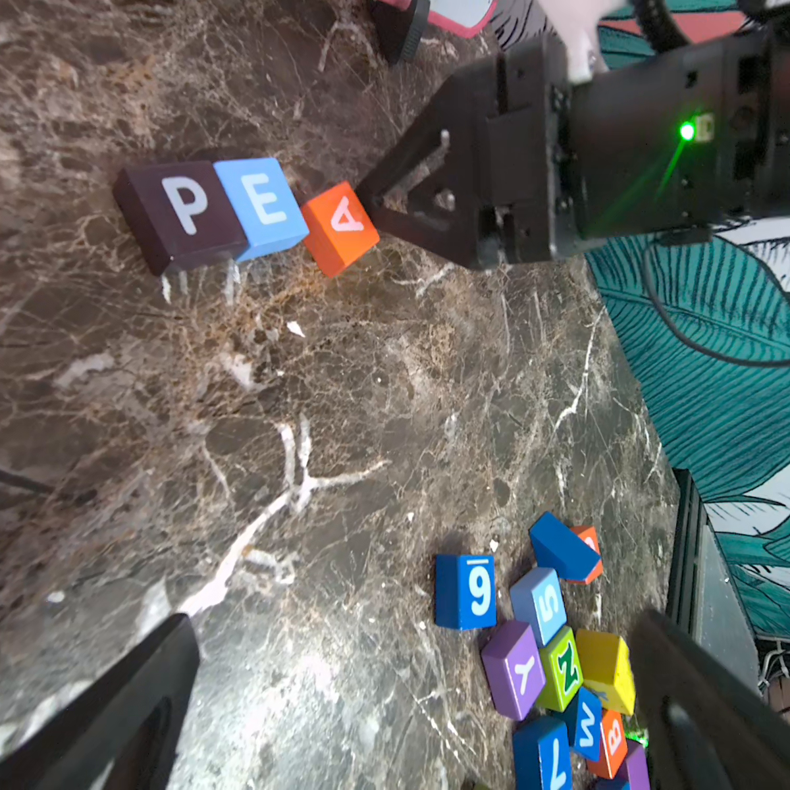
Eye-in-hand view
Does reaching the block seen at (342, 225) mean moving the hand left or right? Left
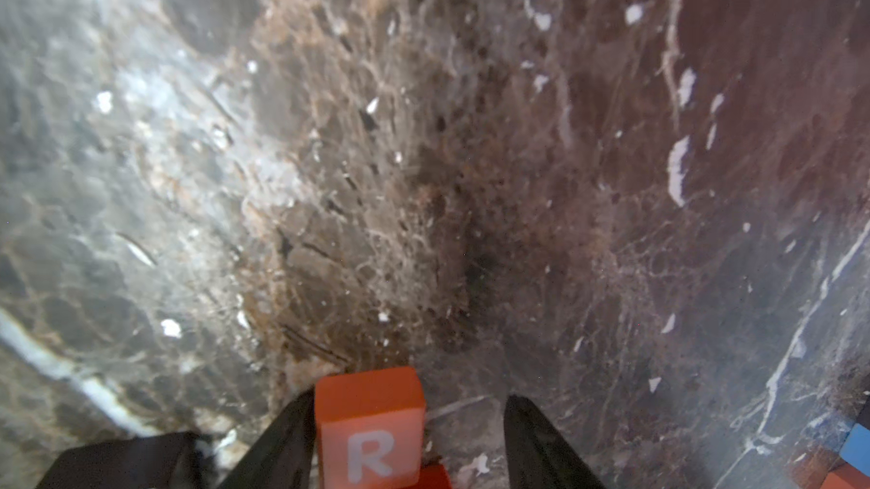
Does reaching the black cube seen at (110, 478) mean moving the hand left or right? Left
